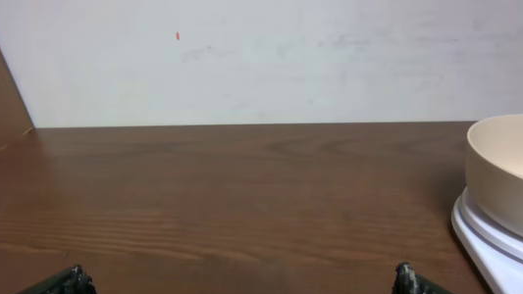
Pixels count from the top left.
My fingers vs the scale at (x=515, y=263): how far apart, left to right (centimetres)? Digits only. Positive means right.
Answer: +23.1
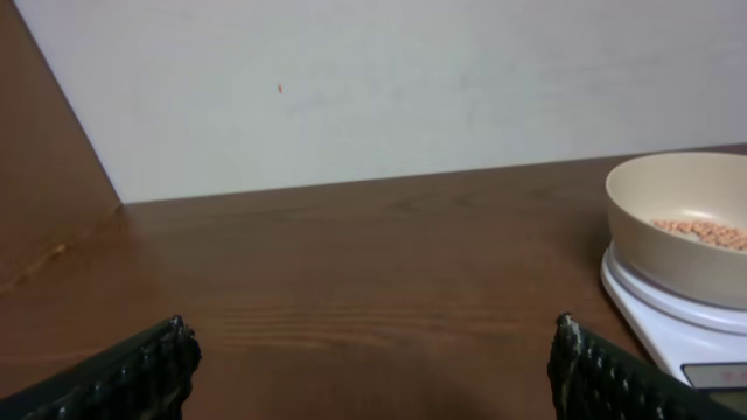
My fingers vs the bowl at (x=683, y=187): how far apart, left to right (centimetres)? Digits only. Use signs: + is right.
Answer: +29.7
